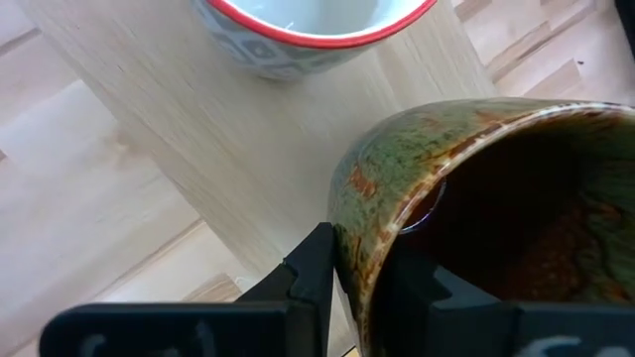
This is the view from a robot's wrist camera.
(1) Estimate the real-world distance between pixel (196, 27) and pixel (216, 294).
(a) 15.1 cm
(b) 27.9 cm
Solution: b
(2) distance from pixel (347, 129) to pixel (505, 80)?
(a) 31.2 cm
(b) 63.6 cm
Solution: a
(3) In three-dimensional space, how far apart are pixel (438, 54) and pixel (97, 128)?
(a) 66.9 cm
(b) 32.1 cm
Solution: b
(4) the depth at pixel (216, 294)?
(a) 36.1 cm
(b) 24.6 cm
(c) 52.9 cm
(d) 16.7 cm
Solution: a
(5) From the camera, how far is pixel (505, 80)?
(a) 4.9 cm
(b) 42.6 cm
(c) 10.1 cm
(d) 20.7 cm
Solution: b
